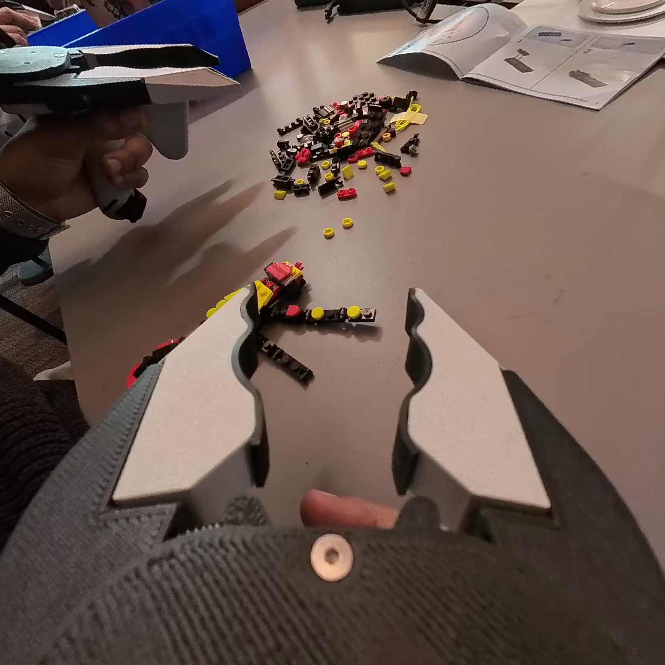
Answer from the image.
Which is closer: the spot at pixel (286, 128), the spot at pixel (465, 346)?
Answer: spot at pixel (465, 346)
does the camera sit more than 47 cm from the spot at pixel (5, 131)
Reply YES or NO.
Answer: YES
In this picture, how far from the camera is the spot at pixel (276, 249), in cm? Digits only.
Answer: 26.9
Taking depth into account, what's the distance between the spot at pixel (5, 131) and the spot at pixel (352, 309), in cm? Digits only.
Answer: 101.7
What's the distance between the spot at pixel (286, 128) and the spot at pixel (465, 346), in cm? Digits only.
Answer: 35.9
